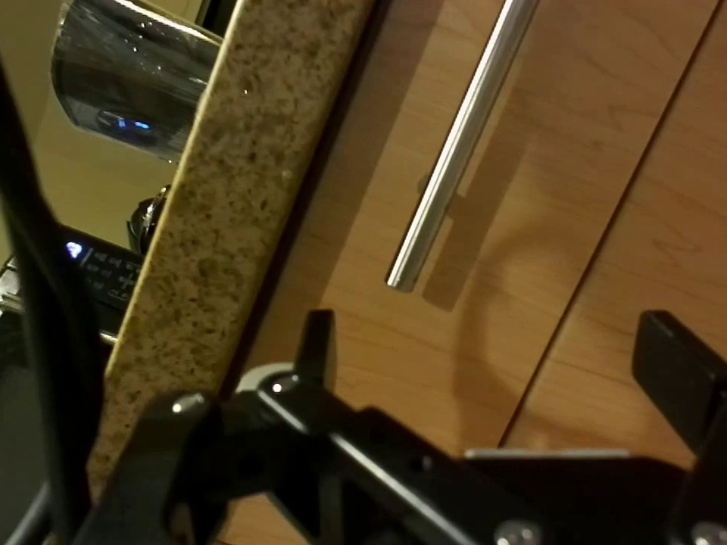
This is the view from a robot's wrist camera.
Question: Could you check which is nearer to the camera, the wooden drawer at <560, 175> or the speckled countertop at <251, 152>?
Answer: The speckled countertop is closest.

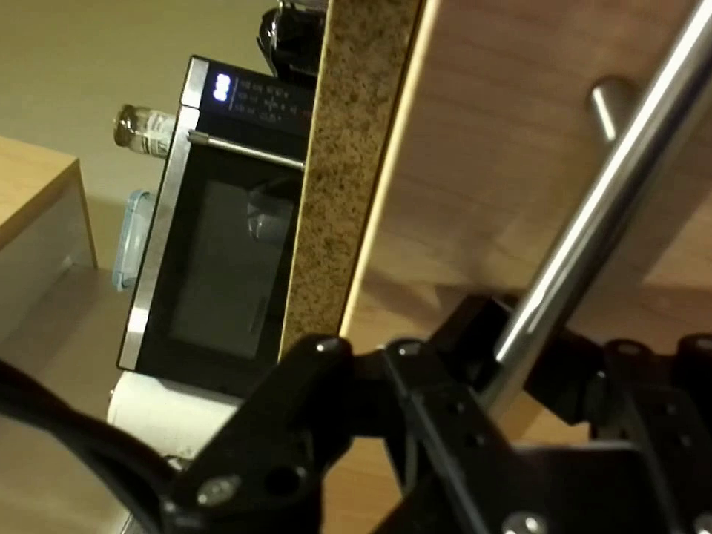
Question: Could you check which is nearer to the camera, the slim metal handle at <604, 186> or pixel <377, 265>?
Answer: The slim metal handle at <604, 186> is closest.

